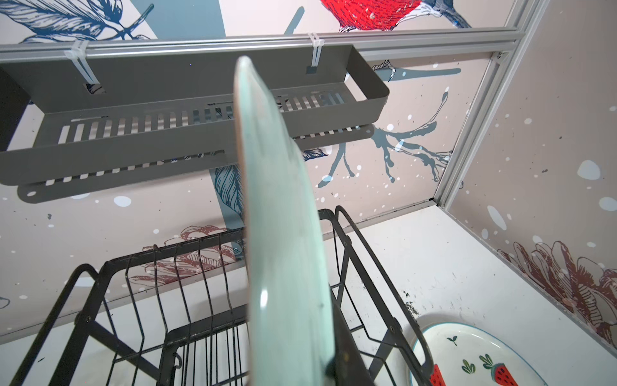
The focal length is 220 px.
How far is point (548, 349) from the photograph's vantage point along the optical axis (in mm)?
386

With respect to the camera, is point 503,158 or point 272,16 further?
point 503,158

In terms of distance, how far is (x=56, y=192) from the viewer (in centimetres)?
21.2

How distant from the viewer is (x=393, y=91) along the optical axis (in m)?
0.46

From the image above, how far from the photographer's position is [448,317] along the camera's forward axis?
0.43 m

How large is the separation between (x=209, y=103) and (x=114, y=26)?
0.14 meters

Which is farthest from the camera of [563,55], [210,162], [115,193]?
[563,55]

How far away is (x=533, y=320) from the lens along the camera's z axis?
42.1 centimetres

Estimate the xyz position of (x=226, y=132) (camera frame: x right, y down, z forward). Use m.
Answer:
(-0.082, -0.053, 0.218)

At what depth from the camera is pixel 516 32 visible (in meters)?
0.43

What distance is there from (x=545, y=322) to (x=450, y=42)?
52.8 centimetres

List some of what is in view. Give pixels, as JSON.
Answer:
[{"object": "pale mint plate", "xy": [277, 206]}]

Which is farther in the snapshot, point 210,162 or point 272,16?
point 272,16

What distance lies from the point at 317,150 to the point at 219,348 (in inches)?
15.62

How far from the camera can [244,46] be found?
0.28 meters

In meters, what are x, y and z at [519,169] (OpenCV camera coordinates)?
(0.495, -0.040, 0.504)

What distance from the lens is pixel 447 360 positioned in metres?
0.36

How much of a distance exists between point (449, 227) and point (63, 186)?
0.75 meters
